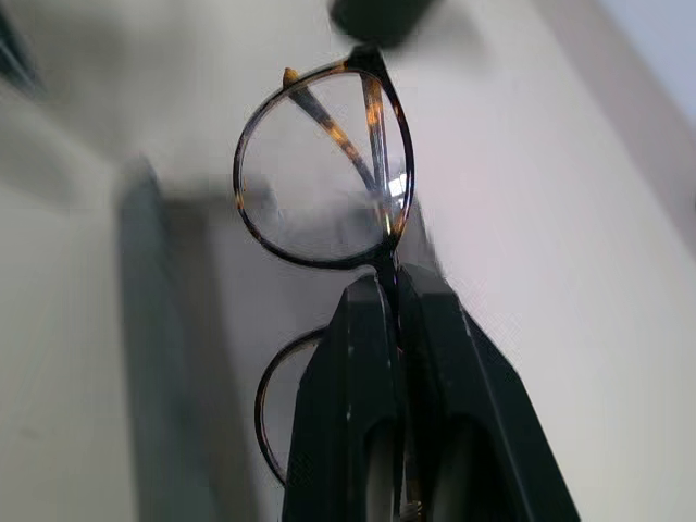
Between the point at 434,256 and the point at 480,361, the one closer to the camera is the point at 480,361.
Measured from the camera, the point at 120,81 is 18.4 centimeters away.
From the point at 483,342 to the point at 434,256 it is 14.3 centimeters.
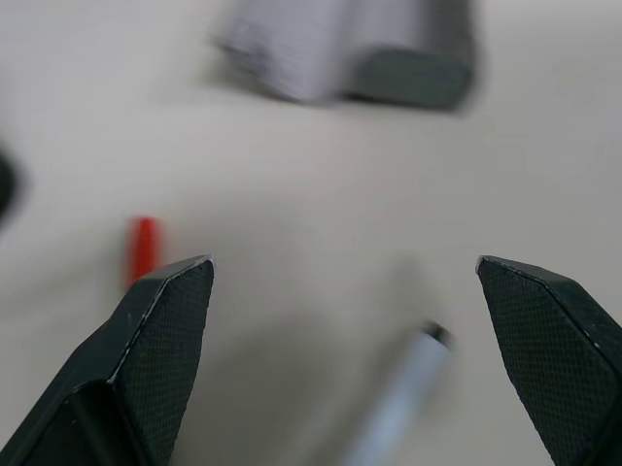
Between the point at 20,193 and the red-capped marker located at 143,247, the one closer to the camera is the red-capped marker located at 143,247.
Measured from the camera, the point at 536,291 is 7.6 centimeters away.
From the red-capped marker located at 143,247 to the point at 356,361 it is 9.1 centimeters.
